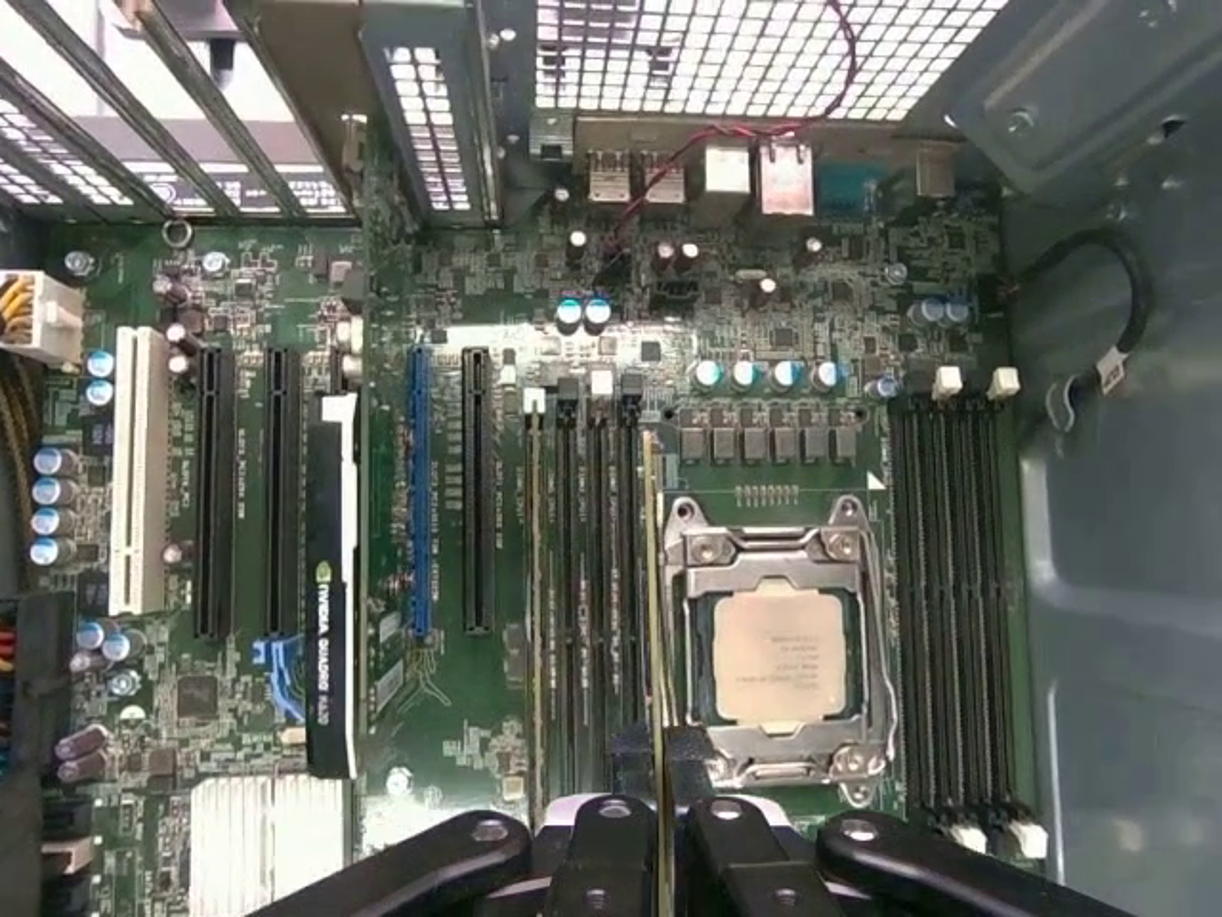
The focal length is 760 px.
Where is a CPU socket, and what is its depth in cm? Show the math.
Location: (774, 606)
Edge pixels: (778, 529), (781, 784)
Size in the image = sqrt((781 - 778)**2 + (784 - 529)**2) = 255 px
Real size ~ 8.3 cm
Depth = focal length * real size / size in the image = 760 * 8.3 / 255 = 24.7 cm
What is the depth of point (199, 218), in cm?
24.2
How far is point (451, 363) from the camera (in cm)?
24.9
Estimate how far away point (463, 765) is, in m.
0.24
